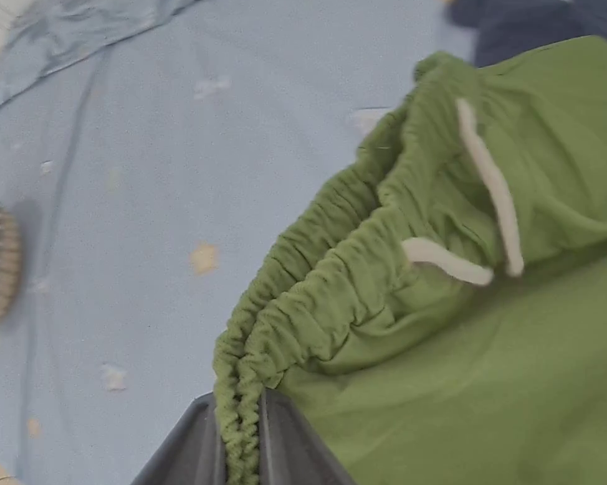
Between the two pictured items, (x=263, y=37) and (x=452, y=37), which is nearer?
(x=452, y=37)

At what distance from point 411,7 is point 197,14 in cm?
34.9

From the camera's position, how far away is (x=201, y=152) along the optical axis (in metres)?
0.381

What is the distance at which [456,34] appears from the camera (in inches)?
12.46

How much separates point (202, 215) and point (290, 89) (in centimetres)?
18.3

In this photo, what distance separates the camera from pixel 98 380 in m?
0.349

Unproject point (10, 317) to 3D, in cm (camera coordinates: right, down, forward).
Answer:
(-53.1, 14.9, 43.5)

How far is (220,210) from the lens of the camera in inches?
13.92

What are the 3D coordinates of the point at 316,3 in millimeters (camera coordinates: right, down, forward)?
(32, -327, 386)

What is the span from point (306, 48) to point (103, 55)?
46.9 centimetres

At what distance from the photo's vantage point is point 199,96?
40.7 cm

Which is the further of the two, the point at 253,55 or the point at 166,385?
the point at 253,55

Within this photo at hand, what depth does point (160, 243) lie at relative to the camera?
0.369 m

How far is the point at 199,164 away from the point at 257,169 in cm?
8.3

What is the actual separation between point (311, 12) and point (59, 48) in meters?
0.645

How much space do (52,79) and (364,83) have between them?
0.765 meters

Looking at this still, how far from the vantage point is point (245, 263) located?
330 millimetres

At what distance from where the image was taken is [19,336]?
41.5 cm

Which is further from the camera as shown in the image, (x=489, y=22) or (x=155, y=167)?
(x=155, y=167)

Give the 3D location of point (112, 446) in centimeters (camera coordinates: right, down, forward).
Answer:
(-22.8, 26.4, 32.1)

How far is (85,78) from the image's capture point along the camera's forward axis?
0.527m
